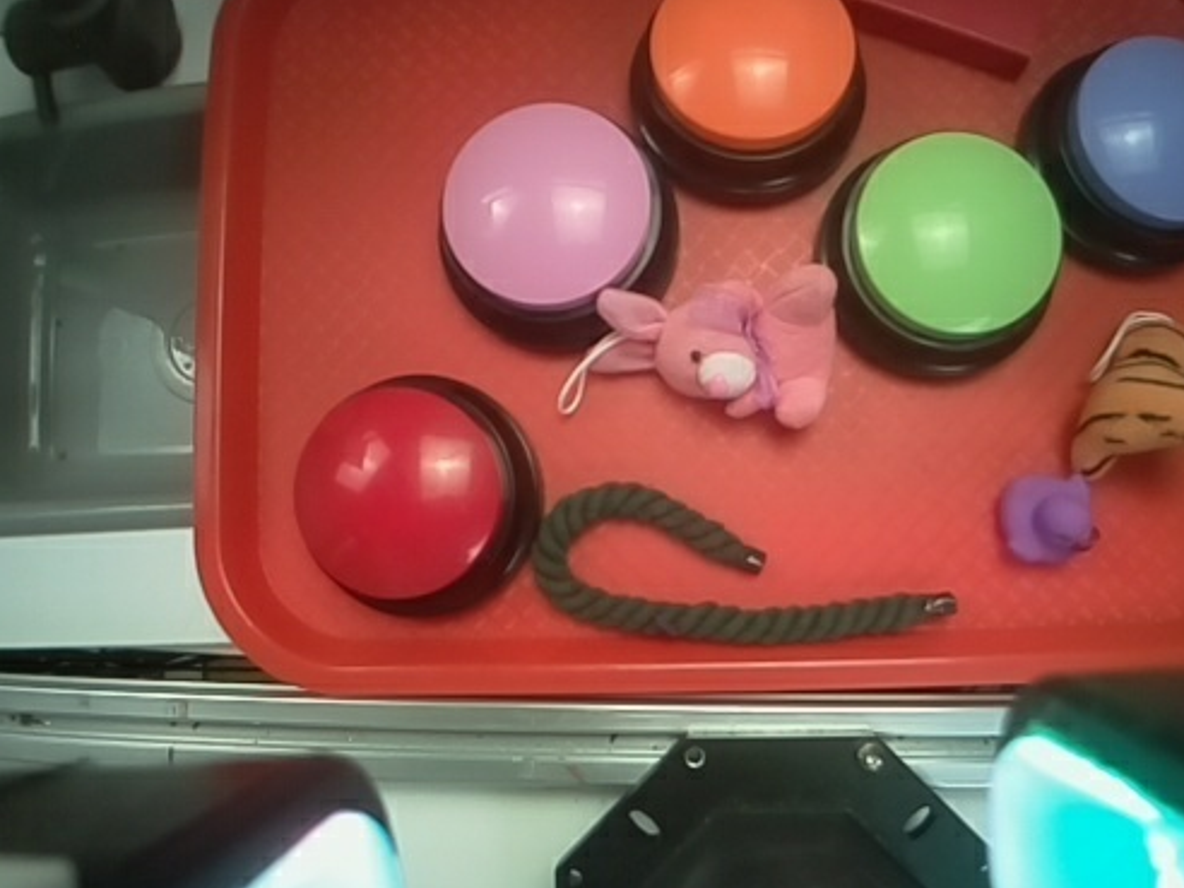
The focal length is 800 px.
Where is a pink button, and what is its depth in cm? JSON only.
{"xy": [552, 203], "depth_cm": 25.7}
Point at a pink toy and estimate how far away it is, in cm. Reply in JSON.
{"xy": [737, 345], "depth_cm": 26.2}
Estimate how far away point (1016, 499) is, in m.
0.286
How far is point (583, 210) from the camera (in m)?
0.258
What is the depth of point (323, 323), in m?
0.293
